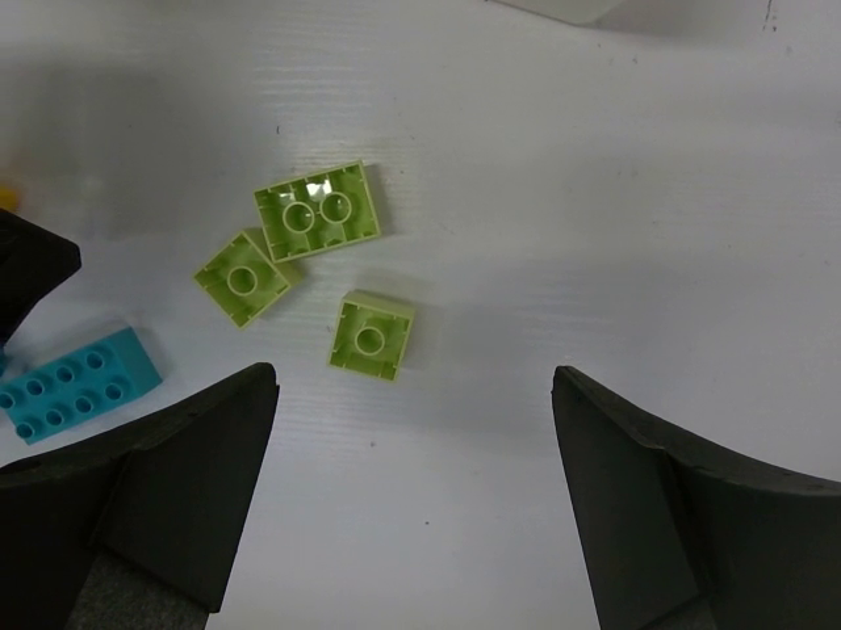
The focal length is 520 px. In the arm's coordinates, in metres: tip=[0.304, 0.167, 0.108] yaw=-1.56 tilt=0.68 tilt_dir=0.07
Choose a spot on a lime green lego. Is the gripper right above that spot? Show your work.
Lime green lego: pixel (322, 210)
Spot straight below the gripper: (430, 312)
Offset right in the picture ≈ -0.044 m
Offset up in the picture ≈ 0.046 m
Picture right, in the arm's axes = (cos(yaw), sin(yaw)) = (cos(-1.56), sin(-1.56)) = (0.011, -1.000)
Picture up, in the arm's axes = (-sin(yaw), cos(yaw)) = (1.000, 0.011)
Move = offset right × picture right + offset up × picture up = -0.044 × (0.011, -1.000) + 0.046 × (1.000, 0.011) = (0.046, 0.045) m
Goal = tip + move = (0.304, 0.167) + (0.046, 0.045) = (0.350, 0.212) m
Distance to move = √(0.046² + 0.045²) = 0.064 m
Lined up (within 0.02 m)? 0.064 ≥ 0.02, so no
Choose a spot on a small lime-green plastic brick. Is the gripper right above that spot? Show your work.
Small lime-green plastic brick: pixel (241, 278)
Spot straight below the gripper: (430, 312)
Offset right in the picture ≈ -0.081 m
Offset up in the picture ≈ 0.018 m
Picture right, in the arm's axes = (cos(yaw), sin(yaw)) = (cos(-1.56), sin(-1.56)) = (0.011, -1.000)
Picture up, in the arm's axes = (-sin(yaw), cos(yaw)) = (1.000, 0.011)
Move = offset right × picture right + offset up × picture up = -0.081 × (0.011, -1.000) + 0.018 × (1.000, 0.011) = (0.017, 0.081) m
Goal = tip + move = (0.304, 0.167) + (0.017, 0.081) = (0.321, 0.248) m
Distance to move = √(0.017² + 0.081²) = 0.083 m
Lined up (within 0.02 m)? 0.083 ≥ 0.02, so no
